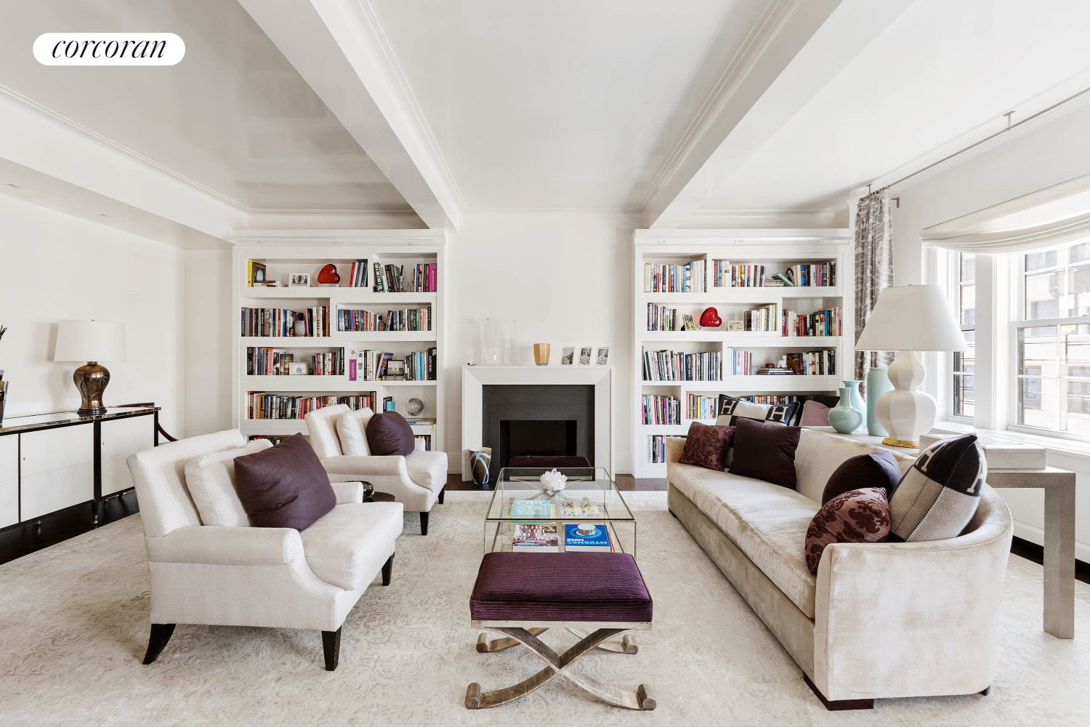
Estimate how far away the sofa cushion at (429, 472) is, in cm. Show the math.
Opposite edges: (406, 468), (447, 468)
True size ~ 28.5 cm
Apparent size = 447 - 406 = 41 px
Focal length ~ 480 px
Distance from the camera = focal length * true size / apparent size = 480 * 28.5 / 41 = 333.7 cm
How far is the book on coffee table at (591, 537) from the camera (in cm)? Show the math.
Opposite edges: (564, 537), (610, 538)
True size ~ 22.1 cm
Apparent size = sqrt((610 - 564)**2 + (538 - 537)**2) = 46 px
Distance from the camera = focal length * true size / apparent size = 480 * 22.1 / 46 = 230.6 cm
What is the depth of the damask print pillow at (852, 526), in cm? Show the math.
Opposite edges: (804, 545), (888, 503)
True size ~ 33.2 cm
Apparent size = sqrt((888 - 804)**2 + (545 - 503)**2) = 94 px
Distance from the camera = focal length * true size / apparent size = 480 * 33.2 / 94 = 169.5 cm
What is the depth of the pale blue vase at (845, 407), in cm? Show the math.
Opposite edges: (846, 381), (846, 433)
True size ~ 32.4 cm
Apparent size = 433 - 381 = 52 px
Distance from the camera = focal length * true size / apparent size = 480 * 32.4 / 52 = 299.1 cm
